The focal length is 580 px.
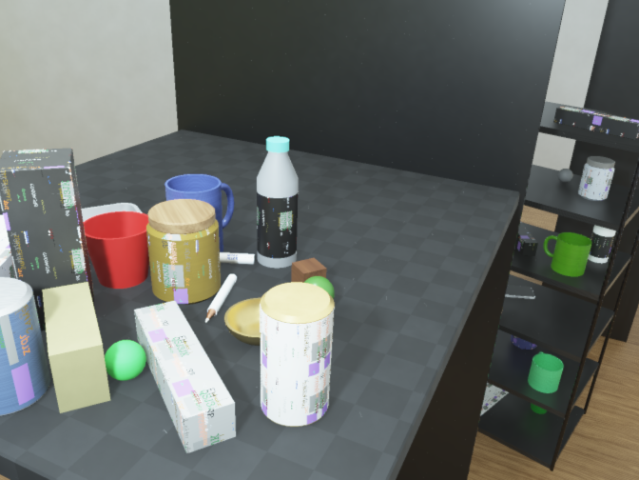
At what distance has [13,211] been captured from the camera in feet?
1.968

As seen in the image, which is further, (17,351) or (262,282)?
(262,282)

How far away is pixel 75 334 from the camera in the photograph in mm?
550

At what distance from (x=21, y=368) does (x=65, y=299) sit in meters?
0.092

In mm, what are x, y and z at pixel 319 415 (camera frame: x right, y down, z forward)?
(1, 165, 544)

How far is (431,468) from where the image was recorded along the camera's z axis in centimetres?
152.2

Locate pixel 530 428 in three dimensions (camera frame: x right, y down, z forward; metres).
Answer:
(0.672, 0.599, 1.820)

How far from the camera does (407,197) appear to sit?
1.094 m

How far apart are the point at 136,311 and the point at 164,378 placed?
120 millimetres

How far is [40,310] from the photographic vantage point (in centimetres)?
65.3

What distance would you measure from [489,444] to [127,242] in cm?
144.5

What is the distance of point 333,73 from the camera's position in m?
1.228

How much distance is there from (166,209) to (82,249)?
113 mm

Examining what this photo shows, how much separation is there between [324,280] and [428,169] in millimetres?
587

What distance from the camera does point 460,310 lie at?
735 mm

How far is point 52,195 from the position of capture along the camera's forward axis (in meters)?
0.605

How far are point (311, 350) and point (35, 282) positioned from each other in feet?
1.098

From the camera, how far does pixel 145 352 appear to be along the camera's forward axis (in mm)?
616

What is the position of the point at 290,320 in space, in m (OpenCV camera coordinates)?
(-0.024, 0.068, 0.487)

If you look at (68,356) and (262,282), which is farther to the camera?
(262,282)
